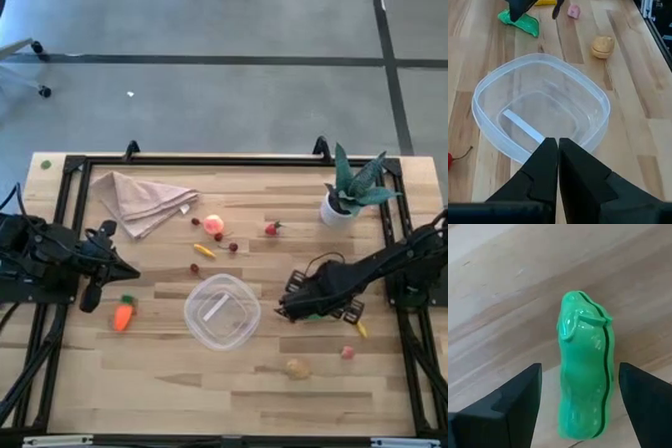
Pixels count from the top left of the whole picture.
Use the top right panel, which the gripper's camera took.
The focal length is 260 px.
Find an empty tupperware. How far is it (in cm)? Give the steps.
Position in the image: (542, 108)
Edges: (475, 117), (605, 94)
Apparent size = √((605 - 475)² + (117 - 94)²) = 132 px
Real size ≈ 21.1 cm
Depth = focal length × real size / apparent size = 260 × 21.1 / 132 = 41.6 cm
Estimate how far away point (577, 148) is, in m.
0.093
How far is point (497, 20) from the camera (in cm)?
54.2
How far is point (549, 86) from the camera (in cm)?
44.2
